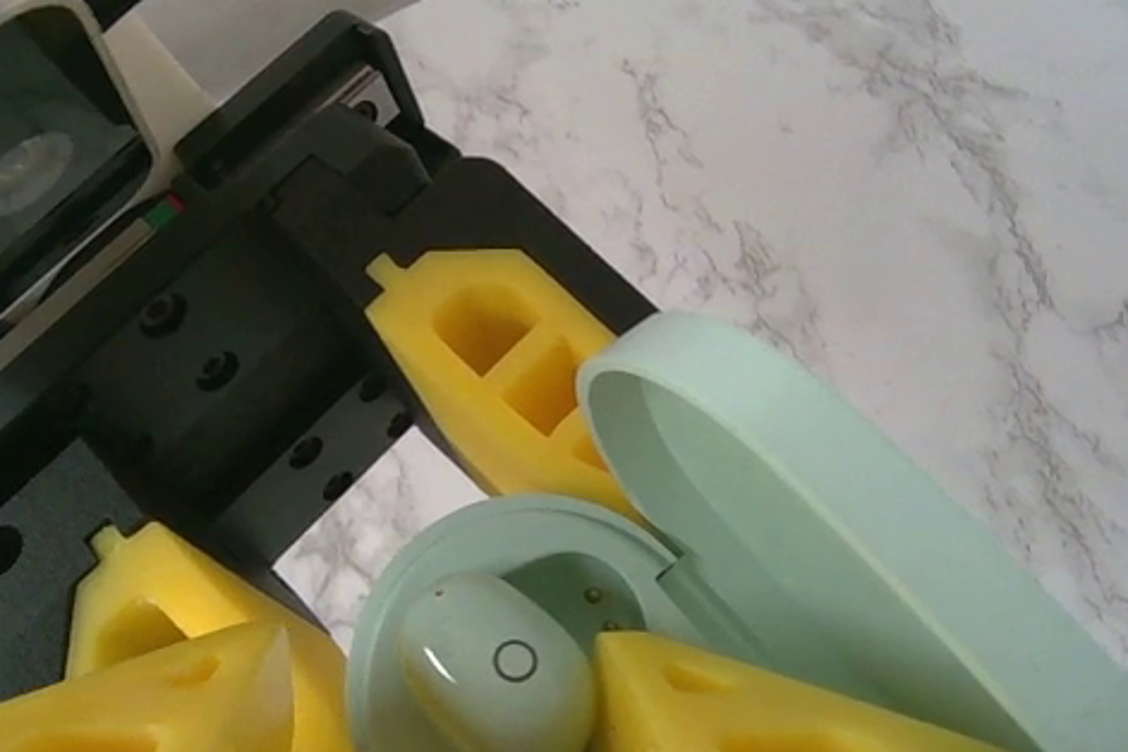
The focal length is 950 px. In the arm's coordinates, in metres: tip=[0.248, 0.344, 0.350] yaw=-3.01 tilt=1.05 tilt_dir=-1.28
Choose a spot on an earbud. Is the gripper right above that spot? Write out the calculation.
Earbud: at (499, 671)
Where the gripper would land: (442, 668)
Offset right in the image ~ 0.007 m
Offset up in the image ~ -0.002 m
Image right, in the arm's axes = (cos(yaw), sin(yaw)) = (cos(-3.01), sin(-3.01)) = (-0.991, -0.131)
Image up, in the arm's axes = (-sin(yaw), cos(yaw)) = (0.131, -0.991)
Move = offset right * image right + offset up * image up = 0.007 * (-0.991, -0.131) + (-0.002) * (0.131, -0.991) = (-0.007, 0.001) m
New position = tip + move = (0.248, 0.344) + (-0.007, 0.001) = (0.241, 0.345) m
Length of the move = sqrt((-0.007)**2 + 0.001**2) = 0.007 m
Lined up (within 0.02 m)? 0.007 < 0.02, so yes
